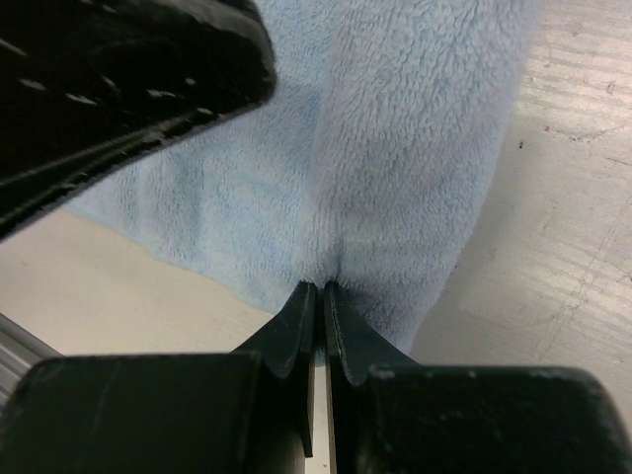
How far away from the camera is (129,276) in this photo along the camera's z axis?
214 millimetres

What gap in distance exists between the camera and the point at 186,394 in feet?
0.10

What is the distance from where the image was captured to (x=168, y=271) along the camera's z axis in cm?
20.0

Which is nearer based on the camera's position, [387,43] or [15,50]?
[15,50]

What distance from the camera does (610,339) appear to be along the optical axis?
12.6 cm

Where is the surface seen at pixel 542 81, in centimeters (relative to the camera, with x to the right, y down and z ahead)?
(6.6, -4.9, 11.6)

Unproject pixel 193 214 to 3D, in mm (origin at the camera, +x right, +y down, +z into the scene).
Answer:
(-59, -13, 174)

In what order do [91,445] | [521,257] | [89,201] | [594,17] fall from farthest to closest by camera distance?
[89,201]
[521,257]
[594,17]
[91,445]

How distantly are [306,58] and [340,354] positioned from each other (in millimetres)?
110

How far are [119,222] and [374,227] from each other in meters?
0.13

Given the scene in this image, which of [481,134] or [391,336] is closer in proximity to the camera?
[481,134]

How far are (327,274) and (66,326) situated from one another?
0.21m

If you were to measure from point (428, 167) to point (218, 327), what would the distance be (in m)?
0.13

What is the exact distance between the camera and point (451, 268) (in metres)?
0.13

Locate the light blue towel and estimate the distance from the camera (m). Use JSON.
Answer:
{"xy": [414, 148], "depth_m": 0.116}

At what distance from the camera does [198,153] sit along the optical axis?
163 millimetres

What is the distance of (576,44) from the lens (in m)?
0.11

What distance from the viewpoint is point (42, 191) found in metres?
0.06
